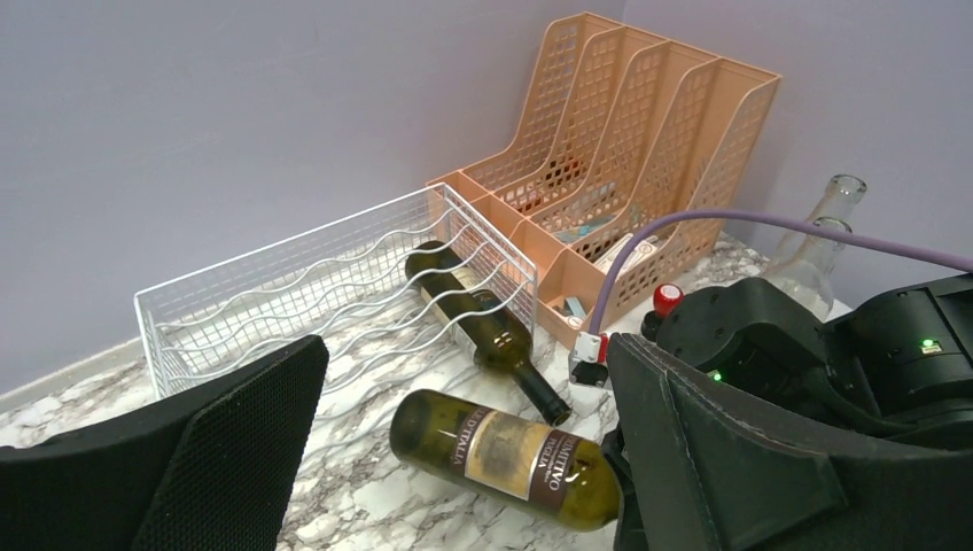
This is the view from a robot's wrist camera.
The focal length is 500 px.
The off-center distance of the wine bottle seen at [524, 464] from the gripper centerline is 0.04m right.
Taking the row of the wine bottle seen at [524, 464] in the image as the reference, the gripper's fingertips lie above it.
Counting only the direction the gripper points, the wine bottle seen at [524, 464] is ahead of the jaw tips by 0.07m.
